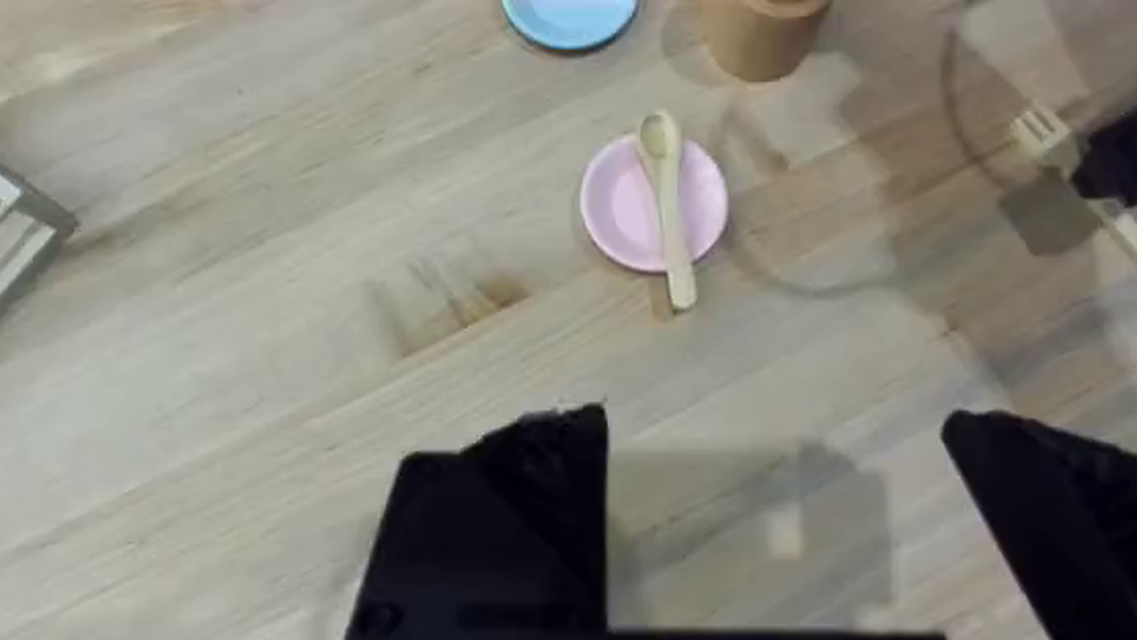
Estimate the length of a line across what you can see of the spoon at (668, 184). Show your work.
Actual size ~ 10.8 cm
Edges: (654, 112), (692, 304)
Apparent size = sqrt((692 - 654)**2 + (304 - 112)**2) = 196 px
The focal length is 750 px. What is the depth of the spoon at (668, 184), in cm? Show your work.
Distance = focal length * actual size / apparent size = 750 * 10.8 / 196 = 41.3 cm
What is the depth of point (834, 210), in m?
0.415
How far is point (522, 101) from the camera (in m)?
0.421
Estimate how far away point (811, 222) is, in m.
0.414
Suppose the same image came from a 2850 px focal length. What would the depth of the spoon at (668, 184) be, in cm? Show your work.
Distance = focal length * actual size / apparent size = 2850 * 10.8 / 196 = 157.0 cm
